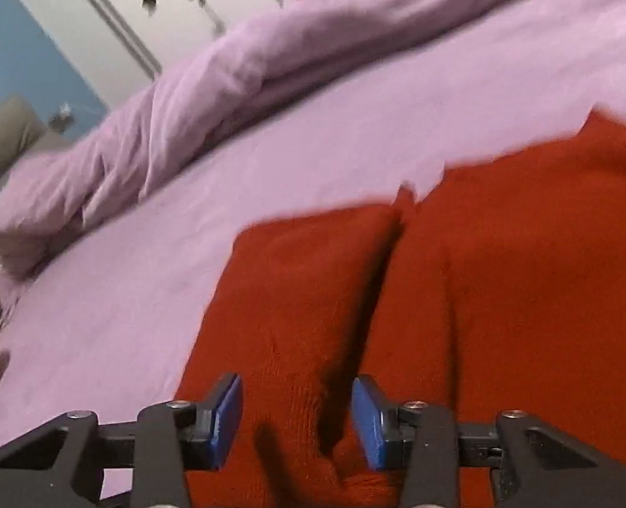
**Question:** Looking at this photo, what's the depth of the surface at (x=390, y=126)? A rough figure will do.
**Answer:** about 46 cm

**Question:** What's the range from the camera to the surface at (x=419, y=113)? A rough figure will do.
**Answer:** about 44 cm

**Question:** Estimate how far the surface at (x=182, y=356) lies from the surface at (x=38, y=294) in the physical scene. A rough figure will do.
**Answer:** about 72 cm

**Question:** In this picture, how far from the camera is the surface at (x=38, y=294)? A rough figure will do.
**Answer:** about 88 cm

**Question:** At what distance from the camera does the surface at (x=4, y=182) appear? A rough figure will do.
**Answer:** about 137 cm

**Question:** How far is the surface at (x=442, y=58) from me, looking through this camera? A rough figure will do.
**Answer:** about 52 cm

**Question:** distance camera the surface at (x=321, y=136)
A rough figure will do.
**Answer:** about 55 cm

